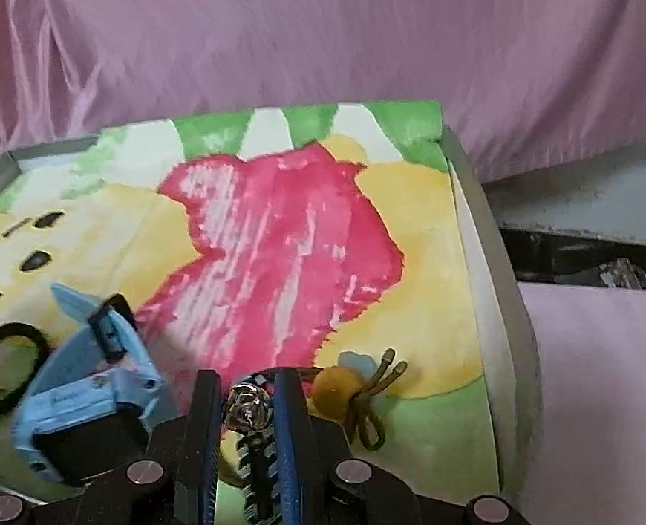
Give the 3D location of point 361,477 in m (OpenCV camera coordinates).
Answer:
(0.008, 0.040, 0.078)

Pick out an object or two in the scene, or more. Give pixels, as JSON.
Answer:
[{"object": "yellow bead hair tie", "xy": [341, 390]}, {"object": "pink sheet", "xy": [644, 435]}, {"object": "beaded metal bracelet", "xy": [255, 449]}]

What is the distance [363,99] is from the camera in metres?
0.852

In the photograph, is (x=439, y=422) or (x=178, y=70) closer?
(x=439, y=422)

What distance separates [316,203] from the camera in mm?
256

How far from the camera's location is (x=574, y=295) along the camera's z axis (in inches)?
7.89

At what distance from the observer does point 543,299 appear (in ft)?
0.656

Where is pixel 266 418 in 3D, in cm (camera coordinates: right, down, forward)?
(-1.7, 5.1, 14.2)

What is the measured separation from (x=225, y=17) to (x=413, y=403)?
82.2cm

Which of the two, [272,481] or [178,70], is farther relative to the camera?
[178,70]

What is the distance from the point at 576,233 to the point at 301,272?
1185 millimetres

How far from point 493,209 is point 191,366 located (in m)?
1.115

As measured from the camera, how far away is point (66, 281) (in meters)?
0.221

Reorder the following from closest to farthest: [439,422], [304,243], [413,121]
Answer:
[439,422]
[304,243]
[413,121]

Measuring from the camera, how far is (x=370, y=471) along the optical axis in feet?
0.266

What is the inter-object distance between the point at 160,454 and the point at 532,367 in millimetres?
112

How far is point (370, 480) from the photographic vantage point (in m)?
0.078

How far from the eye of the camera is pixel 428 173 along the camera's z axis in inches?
10.17
